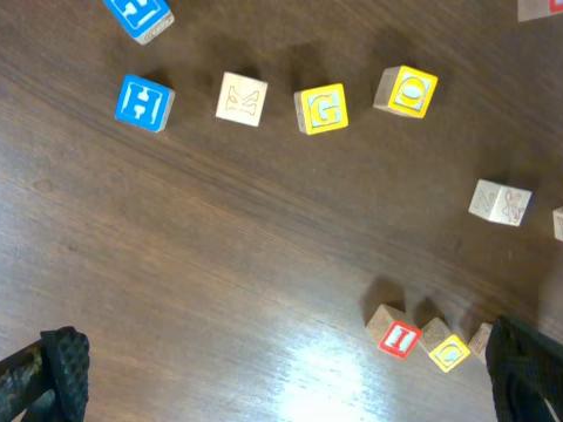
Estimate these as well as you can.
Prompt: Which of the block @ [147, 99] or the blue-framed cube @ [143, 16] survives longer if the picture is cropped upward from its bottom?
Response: the blue-framed cube

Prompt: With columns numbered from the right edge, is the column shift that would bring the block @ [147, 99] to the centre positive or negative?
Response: negative

